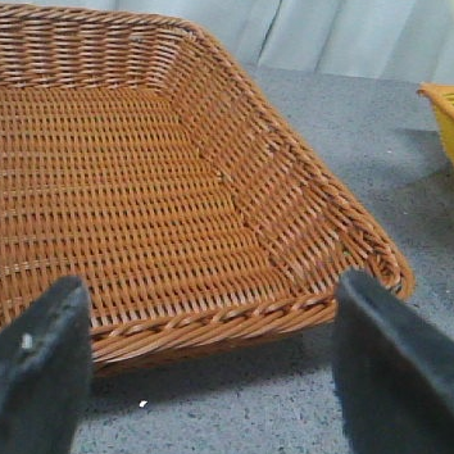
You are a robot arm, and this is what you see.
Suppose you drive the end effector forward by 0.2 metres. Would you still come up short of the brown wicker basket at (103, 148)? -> Yes
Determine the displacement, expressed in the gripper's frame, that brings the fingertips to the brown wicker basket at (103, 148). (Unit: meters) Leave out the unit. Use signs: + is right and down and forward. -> [-0.073, 0.075, 0.338]
